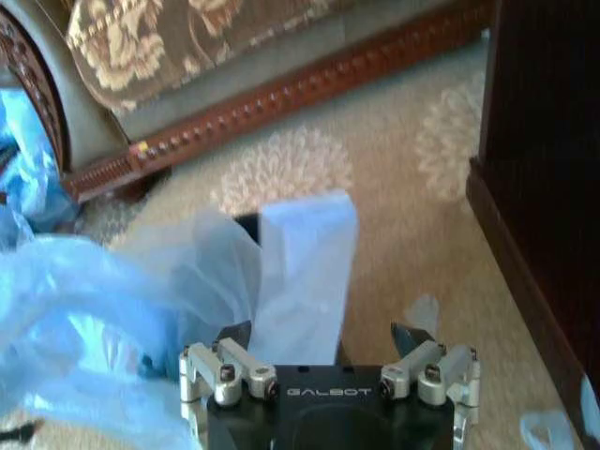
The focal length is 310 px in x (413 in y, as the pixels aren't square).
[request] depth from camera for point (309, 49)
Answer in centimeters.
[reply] 79.6cm.
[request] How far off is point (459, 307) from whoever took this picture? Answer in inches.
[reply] 20.8in.
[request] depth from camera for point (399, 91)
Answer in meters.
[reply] 0.901m.
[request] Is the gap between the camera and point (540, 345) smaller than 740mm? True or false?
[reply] True.
